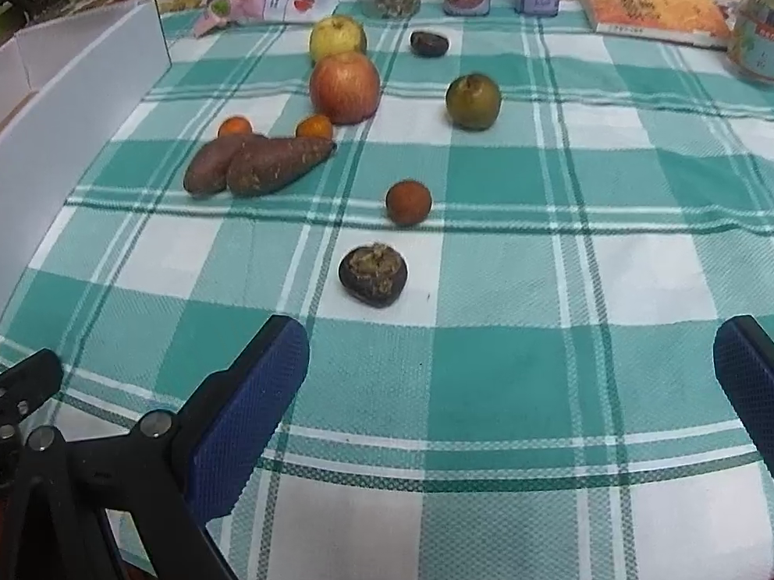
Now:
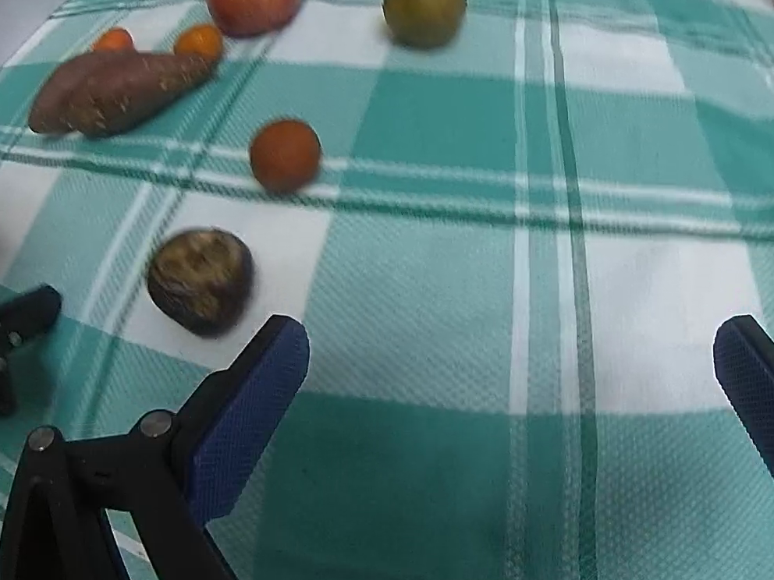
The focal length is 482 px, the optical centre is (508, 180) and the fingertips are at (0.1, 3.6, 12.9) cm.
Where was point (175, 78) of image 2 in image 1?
[311, 155]
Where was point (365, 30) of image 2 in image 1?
[432, 117]
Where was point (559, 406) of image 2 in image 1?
[588, 321]
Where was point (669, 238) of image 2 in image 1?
[642, 234]
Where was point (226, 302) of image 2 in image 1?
[394, 284]
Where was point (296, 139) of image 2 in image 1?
[417, 193]
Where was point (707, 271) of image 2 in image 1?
[666, 251]
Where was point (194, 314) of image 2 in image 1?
[379, 291]
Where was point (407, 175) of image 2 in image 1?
[483, 210]
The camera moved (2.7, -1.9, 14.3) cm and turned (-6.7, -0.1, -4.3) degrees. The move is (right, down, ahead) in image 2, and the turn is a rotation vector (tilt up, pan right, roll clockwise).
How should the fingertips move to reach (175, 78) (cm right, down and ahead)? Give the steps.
Same point in image 1: (311, 155)
Lens distortion: too large to triangulate
Estimated depth ≈ 20.6 cm
Right of the camera ≈ -17.6 cm
Down from the camera ≈ -5.4 cm
From the fingertips = (right, down, depth) - fingertips = (-17.6, -5.4, 20.6) - (0.1, 3.6, 12.9) = (-17.7, -9.0, 7.7) cm
Would closing now pinch that exact spot? no
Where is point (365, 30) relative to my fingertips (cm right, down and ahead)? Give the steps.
Same point in image 1: (432, 117)
Lens distortion: too large to triangulate
Estimated depth ≈ 28.2 cm
Right of the camera ≈ -9.0 cm
Down from the camera ≈ -9.4 cm
From the fingertips = (right, down, depth) - fingertips = (-9.0, -9.4, 28.2) - (0.1, 3.6, 12.9) = (-9.1, -13.0, 15.3) cm
Would closing now pinch that exact spot? no
